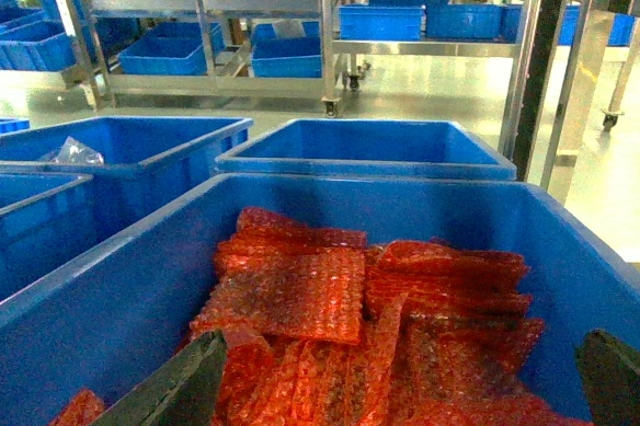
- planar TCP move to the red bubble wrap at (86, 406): 16 cm left; 13 cm down
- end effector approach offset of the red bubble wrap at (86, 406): 8 cm
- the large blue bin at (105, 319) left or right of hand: left
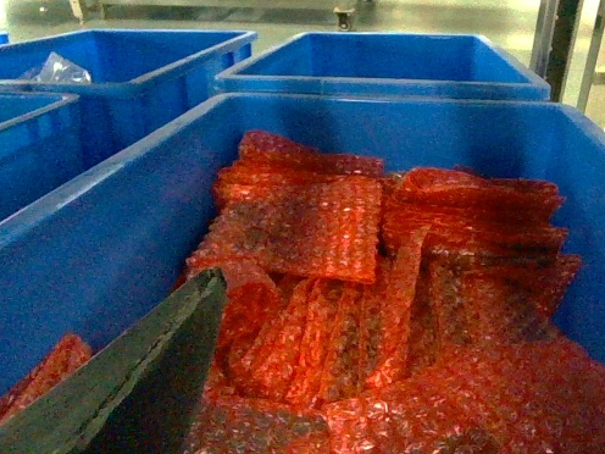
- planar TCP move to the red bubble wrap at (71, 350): 16 cm left; 13 cm down
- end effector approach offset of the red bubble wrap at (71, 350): 9 cm
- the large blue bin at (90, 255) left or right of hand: left
